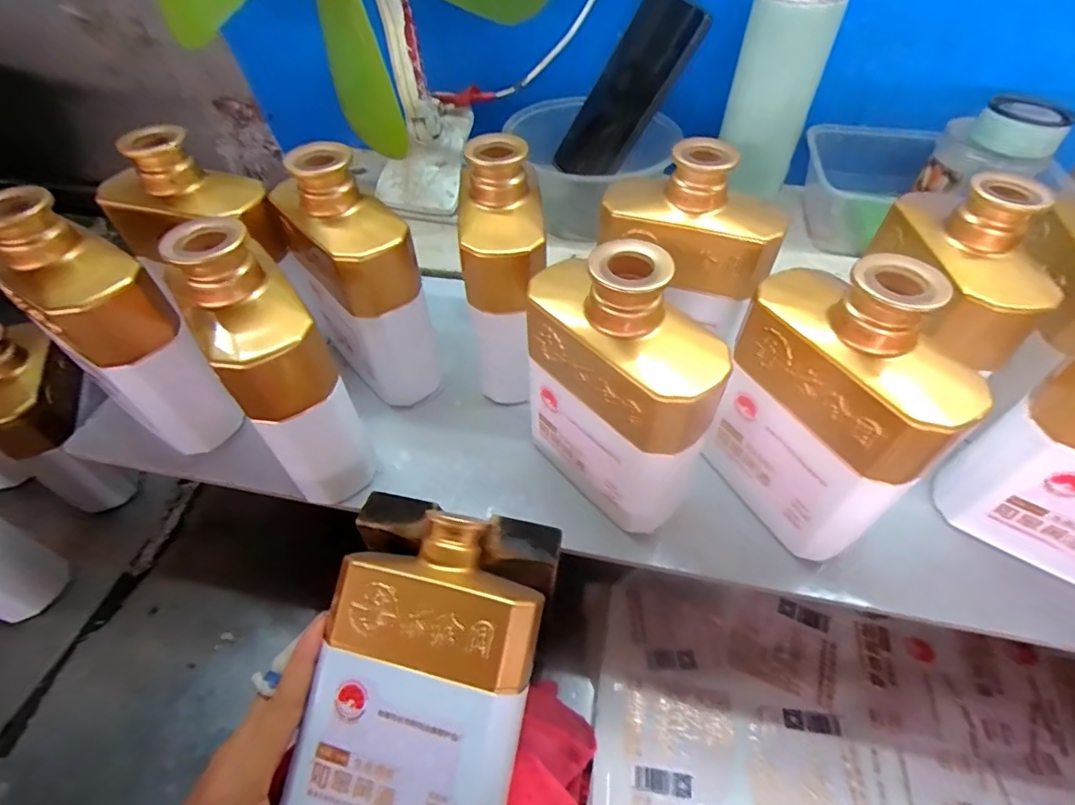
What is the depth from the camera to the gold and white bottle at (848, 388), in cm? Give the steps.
Edge pixels: (729, 485), (947, 277)
Real span across the line of sight ~ 16.2 cm
Span in pixels = sqrt((947 - 729)**2 + (485 - 277)**2) = 301 px
Focal length ~ 520 px
Depth = focal length * real span / span in pixels = 520 * 16.2 / 301 = 28.0 cm
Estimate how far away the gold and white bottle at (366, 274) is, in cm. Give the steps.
Edge pixels: (304, 144), (418, 403)
Real span across the line of sight ~ 19.4 cm
Span in pixels = sqrt((418 - 304)**2 + (403 - 144)**2) = 283 px
Depth = focal length * real span / span in pixels = 520 * 19.4 / 283 = 35.6 cm
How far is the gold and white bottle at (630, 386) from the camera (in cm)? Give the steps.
Edge pixels: (630, 239), (630, 533)
Real span across the line of sight ~ 16.3 cm
Span in pixels = 533 - 239 = 294 px
Depth = focal length * real span / span in pixels = 520 * 16.3 / 294 = 28.8 cm
